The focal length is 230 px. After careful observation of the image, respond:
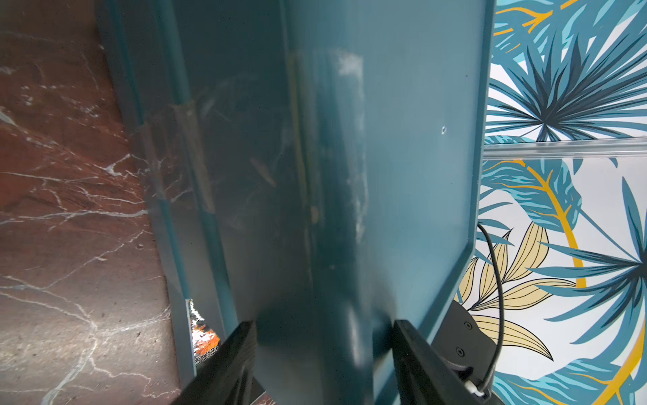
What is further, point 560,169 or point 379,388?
point 560,169

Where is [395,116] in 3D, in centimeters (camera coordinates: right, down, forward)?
(2.5, -2.8, 7.9)

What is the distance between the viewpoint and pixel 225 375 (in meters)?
0.067

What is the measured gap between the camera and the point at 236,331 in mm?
84

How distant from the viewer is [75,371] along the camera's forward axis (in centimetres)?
18.5

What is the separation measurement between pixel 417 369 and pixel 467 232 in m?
0.148

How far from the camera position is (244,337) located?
3.29 inches

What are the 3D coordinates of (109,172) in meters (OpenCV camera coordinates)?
(-0.177, -0.022, 0.187)

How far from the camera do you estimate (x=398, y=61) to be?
0.250ft

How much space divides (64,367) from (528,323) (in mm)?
838

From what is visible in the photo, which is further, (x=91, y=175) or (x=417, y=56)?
(x=91, y=175)

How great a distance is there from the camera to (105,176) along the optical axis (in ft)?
0.611

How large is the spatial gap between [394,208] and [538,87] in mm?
635

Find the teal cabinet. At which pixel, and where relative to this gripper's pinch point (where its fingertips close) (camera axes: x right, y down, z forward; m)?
(402, 140), offset (0.030, -0.072, -0.010)

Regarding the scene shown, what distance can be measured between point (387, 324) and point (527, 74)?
2.021 feet

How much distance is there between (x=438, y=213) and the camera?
128 mm

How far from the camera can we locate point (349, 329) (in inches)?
2.75

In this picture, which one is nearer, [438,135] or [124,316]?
[438,135]
